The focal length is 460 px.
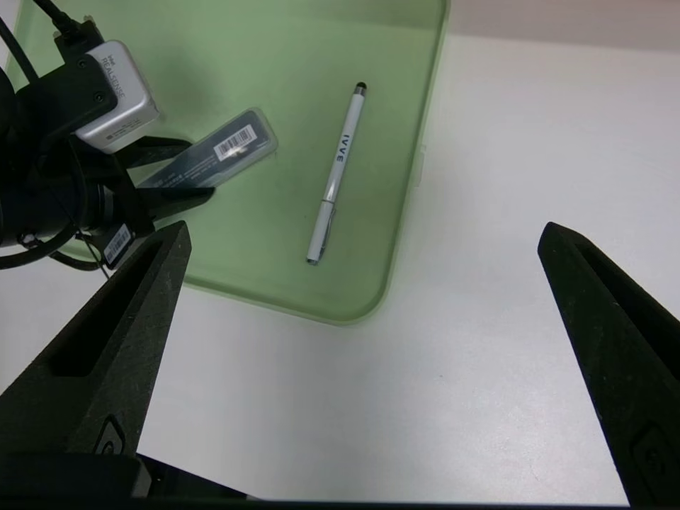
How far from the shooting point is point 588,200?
1.023 ft

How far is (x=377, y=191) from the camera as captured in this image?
340mm

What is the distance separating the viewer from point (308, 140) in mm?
354

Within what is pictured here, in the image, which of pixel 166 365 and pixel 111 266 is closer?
pixel 111 266

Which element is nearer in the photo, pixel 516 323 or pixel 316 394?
pixel 516 323

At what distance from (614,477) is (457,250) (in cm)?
17.4

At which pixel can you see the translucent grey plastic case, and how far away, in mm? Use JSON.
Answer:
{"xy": [221, 153], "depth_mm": 351}

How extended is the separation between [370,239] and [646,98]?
0.205 m

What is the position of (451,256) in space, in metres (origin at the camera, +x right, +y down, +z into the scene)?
(0.078, 0.001, 0.326)

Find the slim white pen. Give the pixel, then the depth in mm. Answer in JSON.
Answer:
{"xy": [334, 171], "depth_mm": 341}

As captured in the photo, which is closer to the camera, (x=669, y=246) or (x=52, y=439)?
(x=52, y=439)

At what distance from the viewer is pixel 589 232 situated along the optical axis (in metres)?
0.310

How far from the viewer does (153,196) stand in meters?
0.320

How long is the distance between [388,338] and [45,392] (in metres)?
0.278

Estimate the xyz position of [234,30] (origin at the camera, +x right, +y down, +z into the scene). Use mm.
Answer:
(-87, -185, 374)

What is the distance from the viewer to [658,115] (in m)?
0.308

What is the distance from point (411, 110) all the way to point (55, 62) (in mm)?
328

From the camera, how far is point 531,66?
1.071ft

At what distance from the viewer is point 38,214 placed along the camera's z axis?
0.790 feet
